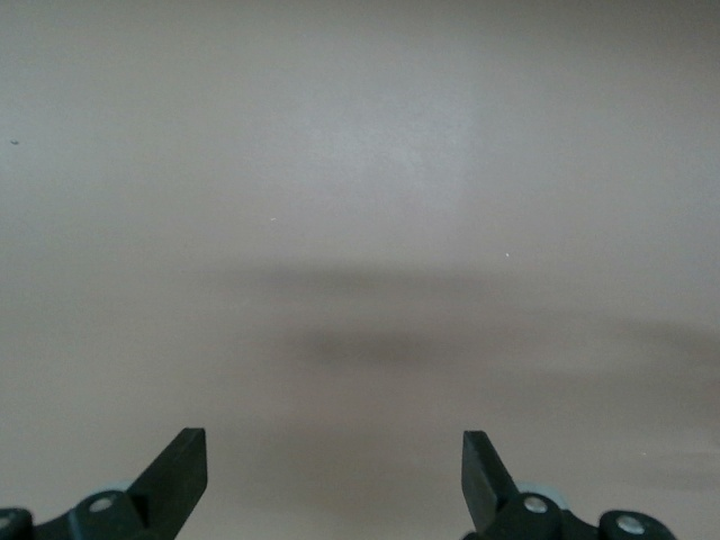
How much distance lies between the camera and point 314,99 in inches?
18.82

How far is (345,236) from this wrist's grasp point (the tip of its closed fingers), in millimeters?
356

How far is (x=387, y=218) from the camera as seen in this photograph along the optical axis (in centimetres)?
49.9

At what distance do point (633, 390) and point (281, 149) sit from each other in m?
0.507

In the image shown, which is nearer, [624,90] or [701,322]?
[624,90]

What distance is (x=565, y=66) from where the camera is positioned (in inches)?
18.21

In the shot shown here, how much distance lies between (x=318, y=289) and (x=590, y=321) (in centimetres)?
32.2

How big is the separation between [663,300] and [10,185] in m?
0.775

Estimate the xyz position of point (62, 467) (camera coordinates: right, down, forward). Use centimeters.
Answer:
(-39.9, 25.5, 57.2)

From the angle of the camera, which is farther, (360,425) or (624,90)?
(360,425)

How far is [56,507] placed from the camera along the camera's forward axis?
58.4 centimetres

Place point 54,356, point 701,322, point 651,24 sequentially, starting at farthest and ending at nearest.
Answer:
1. point 54,356
2. point 701,322
3. point 651,24

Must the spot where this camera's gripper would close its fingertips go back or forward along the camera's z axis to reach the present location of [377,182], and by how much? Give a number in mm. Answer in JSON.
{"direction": "forward", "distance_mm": 328}

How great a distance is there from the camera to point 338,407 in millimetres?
543

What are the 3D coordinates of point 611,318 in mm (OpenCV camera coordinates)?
(292, 52, 510)

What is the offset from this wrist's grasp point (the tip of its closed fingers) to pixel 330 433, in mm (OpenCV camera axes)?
(-32, 138, 385)

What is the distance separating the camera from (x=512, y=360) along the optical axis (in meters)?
0.524

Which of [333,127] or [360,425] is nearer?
[333,127]

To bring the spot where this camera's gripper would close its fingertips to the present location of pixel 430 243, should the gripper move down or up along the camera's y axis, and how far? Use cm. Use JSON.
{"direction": "up", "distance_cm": 9.8}

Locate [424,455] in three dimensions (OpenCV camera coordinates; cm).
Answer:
(7.7, 22.8, 55.1)

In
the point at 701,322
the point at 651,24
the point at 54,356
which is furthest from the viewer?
the point at 54,356

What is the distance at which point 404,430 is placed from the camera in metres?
0.545

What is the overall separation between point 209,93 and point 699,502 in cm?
77.2

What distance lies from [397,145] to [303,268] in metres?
0.176

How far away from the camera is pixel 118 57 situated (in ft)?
1.566

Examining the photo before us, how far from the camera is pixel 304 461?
0.558 metres

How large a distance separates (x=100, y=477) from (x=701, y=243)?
31.41 inches
